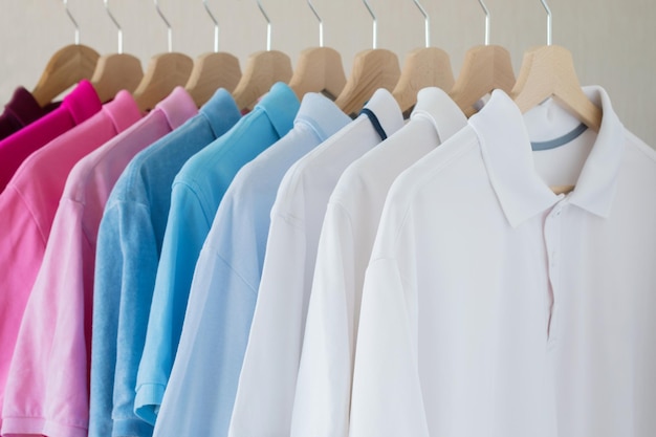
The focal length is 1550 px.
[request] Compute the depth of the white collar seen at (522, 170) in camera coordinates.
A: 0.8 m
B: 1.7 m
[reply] B
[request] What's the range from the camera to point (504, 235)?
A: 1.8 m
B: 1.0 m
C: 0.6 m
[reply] A
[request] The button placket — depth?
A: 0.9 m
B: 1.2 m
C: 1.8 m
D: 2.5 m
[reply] C
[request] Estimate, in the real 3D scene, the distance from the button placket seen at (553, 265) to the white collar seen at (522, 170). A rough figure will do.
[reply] 0.1 m
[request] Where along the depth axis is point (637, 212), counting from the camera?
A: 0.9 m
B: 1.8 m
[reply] B
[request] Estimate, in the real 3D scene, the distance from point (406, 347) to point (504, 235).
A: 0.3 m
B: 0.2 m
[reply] B
